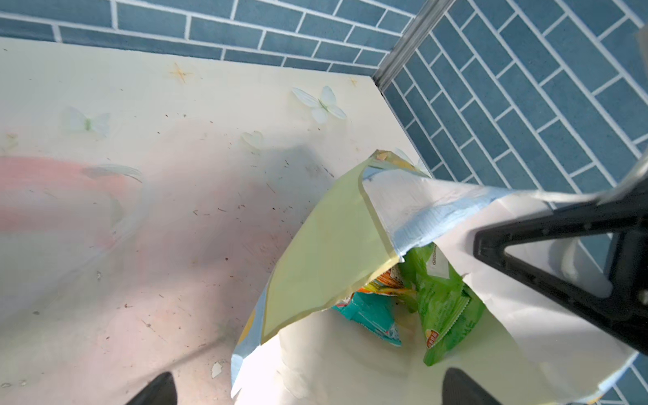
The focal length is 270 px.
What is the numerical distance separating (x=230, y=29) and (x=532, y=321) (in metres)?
0.51

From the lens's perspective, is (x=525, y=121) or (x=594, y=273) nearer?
(x=594, y=273)

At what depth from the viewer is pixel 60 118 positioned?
28.9 cm

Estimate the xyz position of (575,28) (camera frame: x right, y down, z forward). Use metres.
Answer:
(0.408, -0.262, 0.497)

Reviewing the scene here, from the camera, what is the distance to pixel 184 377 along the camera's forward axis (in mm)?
235

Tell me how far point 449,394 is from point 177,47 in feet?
1.68

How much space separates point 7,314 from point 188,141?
234mm

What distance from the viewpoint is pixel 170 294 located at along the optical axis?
262mm

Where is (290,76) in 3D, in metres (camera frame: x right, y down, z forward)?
(-0.067, -0.221, 0.537)

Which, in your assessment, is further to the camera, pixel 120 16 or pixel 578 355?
pixel 120 16

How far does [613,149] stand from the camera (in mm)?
481

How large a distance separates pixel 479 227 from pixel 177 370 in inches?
10.59

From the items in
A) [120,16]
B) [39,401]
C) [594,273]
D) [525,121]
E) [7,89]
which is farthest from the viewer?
[525,121]

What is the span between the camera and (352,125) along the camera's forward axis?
56.8cm

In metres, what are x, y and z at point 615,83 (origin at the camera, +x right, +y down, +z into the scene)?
(0.451, -0.171, 0.471)

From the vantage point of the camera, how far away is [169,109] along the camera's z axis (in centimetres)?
36.4

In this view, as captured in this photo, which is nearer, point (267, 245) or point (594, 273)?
point (594, 273)

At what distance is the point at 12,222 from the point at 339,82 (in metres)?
0.56

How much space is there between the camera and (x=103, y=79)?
335 mm

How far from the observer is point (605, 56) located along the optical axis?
476mm

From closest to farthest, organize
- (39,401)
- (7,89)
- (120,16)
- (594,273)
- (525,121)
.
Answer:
(594,273)
(39,401)
(7,89)
(120,16)
(525,121)

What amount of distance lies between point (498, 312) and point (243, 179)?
31.0 cm

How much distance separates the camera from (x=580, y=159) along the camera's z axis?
20.07 inches
